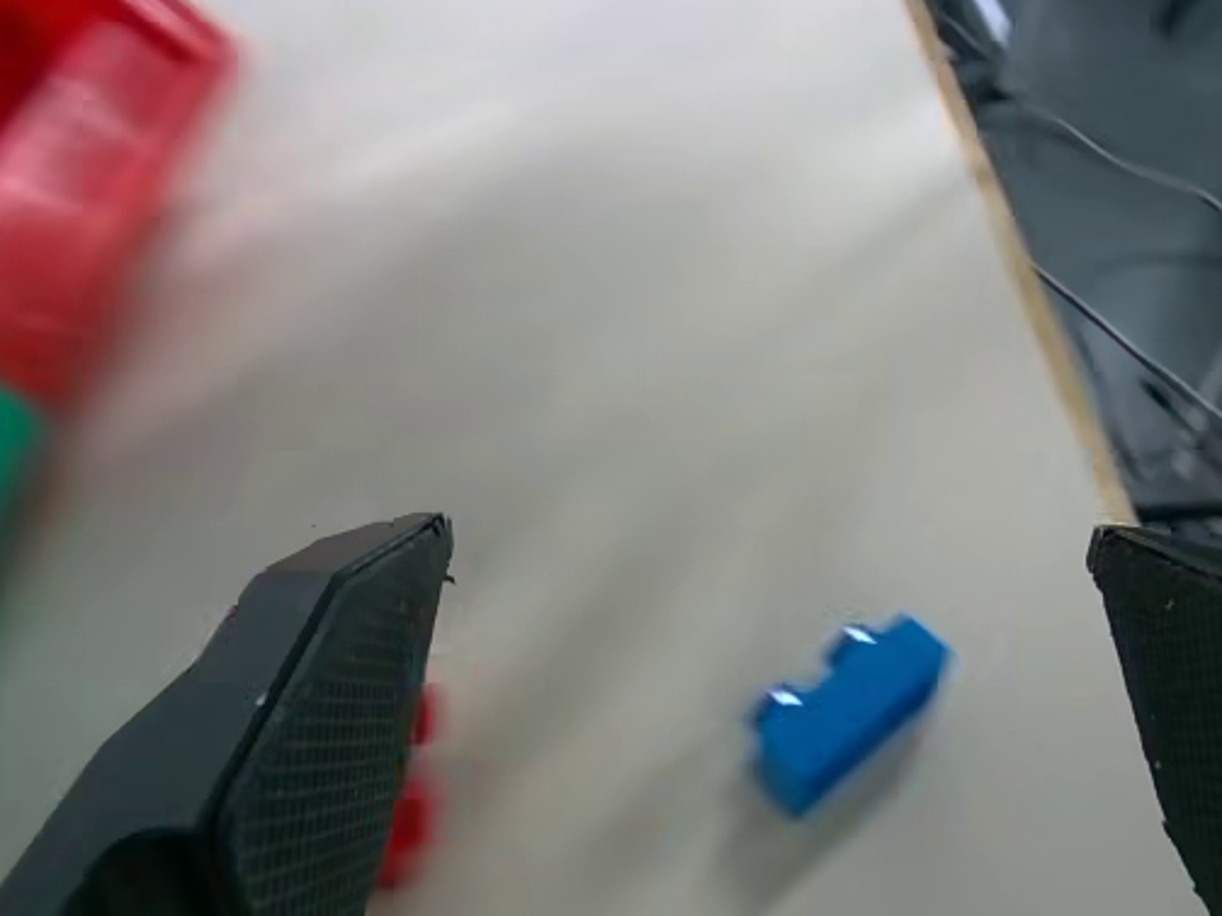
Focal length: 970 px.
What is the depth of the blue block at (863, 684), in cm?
15.7
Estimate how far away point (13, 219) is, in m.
0.195
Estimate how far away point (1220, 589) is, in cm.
8.0
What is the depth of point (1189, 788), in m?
0.083
